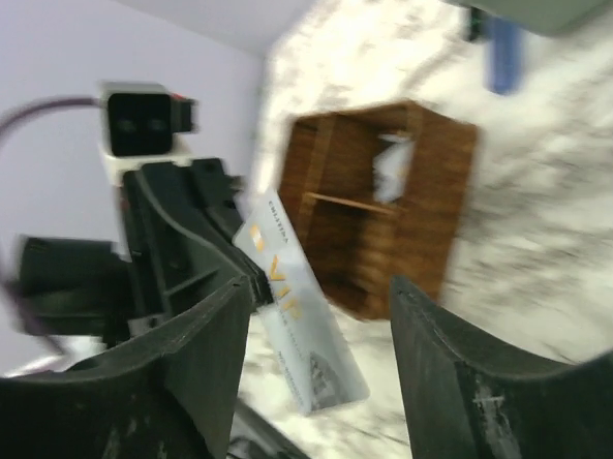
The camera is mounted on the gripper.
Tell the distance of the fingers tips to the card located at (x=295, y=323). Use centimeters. roughly 2.2 centimeters
